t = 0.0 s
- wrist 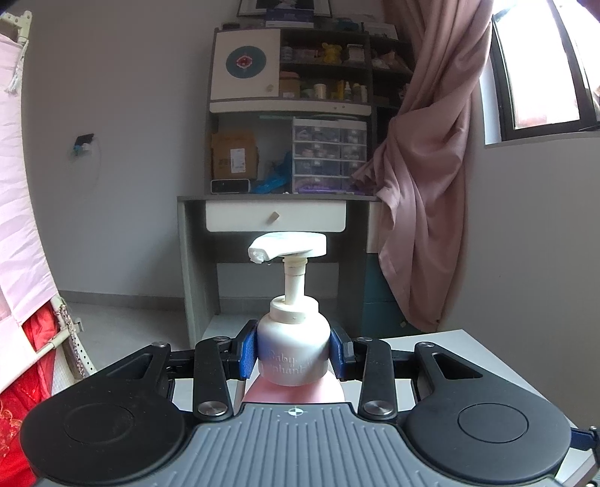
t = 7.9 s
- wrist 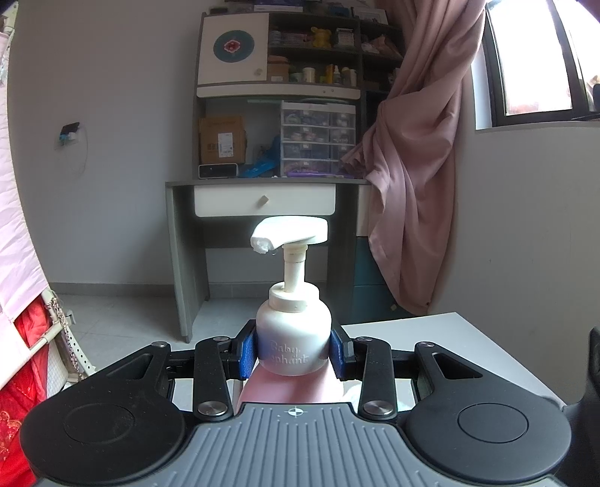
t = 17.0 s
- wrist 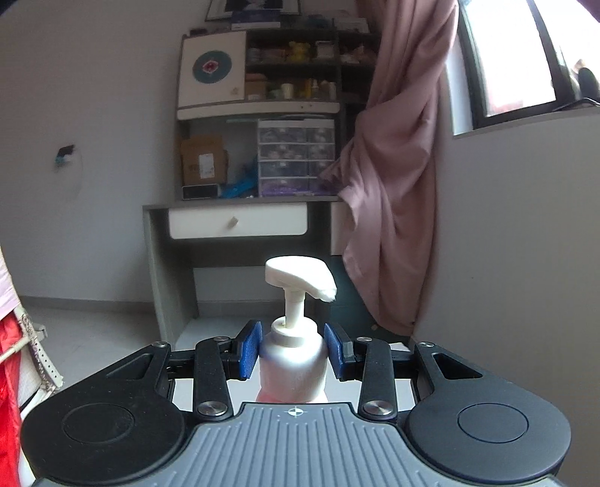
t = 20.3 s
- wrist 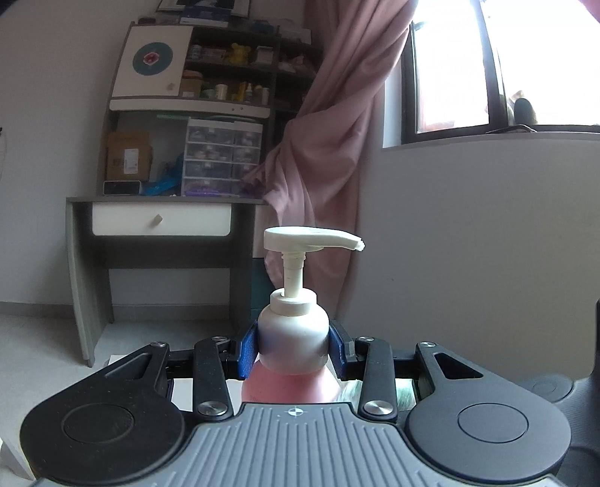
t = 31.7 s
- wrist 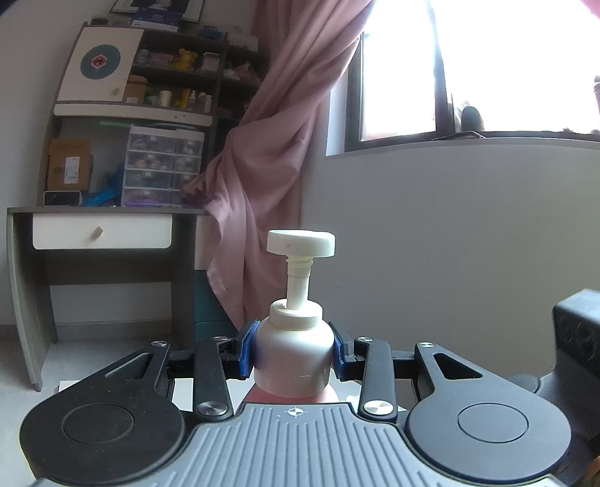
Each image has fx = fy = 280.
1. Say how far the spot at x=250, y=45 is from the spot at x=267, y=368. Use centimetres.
The Euclidean distance from the spot at x=250, y=45 to the spot at x=267, y=368 measures 207.1 cm.
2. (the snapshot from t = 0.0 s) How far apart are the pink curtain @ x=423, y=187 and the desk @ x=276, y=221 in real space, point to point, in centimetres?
The vector from the pink curtain @ x=423, y=187 to the desk @ x=276, y=221 has a length of 61.9 cm.
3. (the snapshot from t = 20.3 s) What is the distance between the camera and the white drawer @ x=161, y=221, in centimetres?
Relative to the camera, the white drawer @ x=161, y=221 sits at a depth of 99.6 cm.
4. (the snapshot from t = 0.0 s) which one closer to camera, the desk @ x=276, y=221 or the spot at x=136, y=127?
The desk @ x=276, y=221 and the spot at x=136, y=127 differ in depth, and the closer of them is the desk @ x=276, y=221.
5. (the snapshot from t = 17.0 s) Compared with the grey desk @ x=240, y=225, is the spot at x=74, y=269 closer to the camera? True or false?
false
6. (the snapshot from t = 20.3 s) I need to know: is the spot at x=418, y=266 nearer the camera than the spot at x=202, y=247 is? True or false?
true
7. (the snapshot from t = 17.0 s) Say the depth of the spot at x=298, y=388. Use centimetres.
The distance between the lens and the spot at x=298, y=388 is 10.5 cm.
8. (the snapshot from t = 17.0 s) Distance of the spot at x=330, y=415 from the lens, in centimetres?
Looking through the camera, the spot at x=330, y=415 is about 6.6 cm away.
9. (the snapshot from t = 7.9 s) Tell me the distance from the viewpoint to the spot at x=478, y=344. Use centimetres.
In camera coordinates, the spot at x=478, y=344 has a depth of 39.3 cm.
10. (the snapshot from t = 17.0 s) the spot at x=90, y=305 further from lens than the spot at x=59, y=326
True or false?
true
